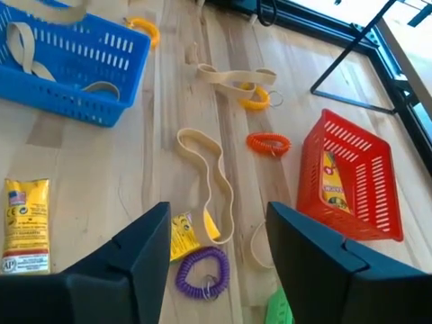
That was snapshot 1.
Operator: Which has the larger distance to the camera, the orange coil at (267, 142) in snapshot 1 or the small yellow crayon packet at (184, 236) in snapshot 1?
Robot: orange coil
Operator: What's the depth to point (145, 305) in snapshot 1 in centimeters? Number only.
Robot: 6.8
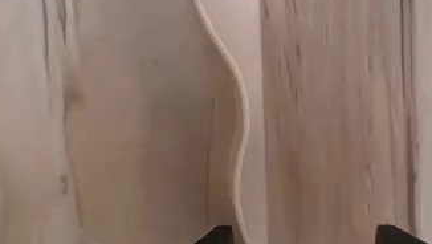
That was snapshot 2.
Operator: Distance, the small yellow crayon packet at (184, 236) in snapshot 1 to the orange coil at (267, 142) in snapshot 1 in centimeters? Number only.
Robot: 19.0
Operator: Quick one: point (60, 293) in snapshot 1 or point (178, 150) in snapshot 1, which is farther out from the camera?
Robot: point (178, 150) in snapshot 1
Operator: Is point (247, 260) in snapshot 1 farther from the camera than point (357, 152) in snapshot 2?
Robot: Yes
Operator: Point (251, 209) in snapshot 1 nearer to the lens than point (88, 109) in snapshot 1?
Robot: No
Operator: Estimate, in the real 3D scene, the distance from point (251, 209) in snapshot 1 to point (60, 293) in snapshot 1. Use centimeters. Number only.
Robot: 31.6
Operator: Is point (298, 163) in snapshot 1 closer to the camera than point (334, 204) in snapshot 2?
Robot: No
